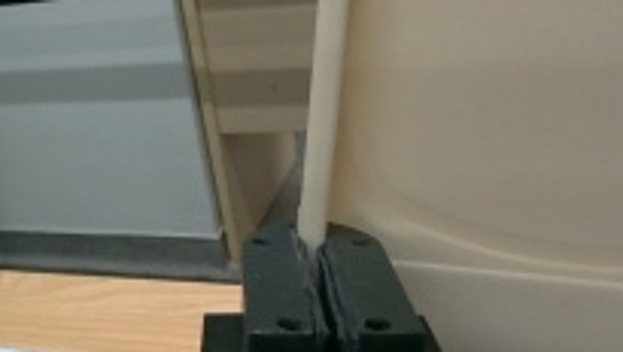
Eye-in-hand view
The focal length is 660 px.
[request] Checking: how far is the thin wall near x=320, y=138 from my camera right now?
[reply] Its depth is about 11.9 cm.
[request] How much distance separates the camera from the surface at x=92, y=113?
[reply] Maybe 143.3 cm.
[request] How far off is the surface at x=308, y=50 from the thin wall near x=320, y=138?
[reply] roughly 120.4 cm
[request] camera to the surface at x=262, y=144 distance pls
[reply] I'd estimate 168.5 cm.
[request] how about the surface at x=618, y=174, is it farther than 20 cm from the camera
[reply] No.
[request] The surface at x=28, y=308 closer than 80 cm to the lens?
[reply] Yes.
